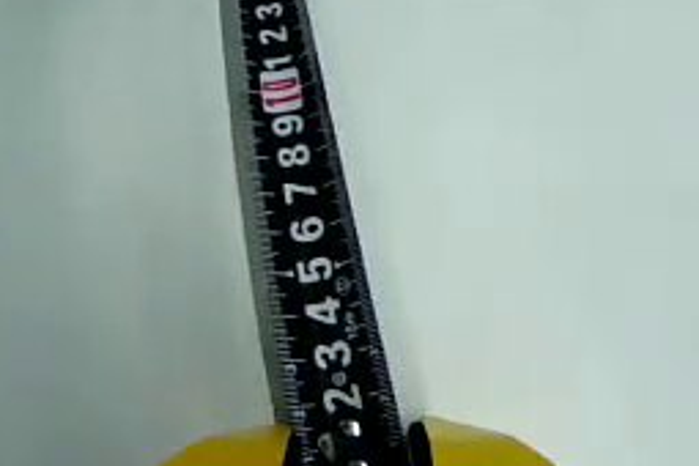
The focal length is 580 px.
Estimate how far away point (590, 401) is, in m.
0.12
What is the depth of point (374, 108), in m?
0.17
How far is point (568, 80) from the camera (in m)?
0.17
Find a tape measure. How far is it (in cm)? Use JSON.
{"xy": [308, 270], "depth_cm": 13.8}
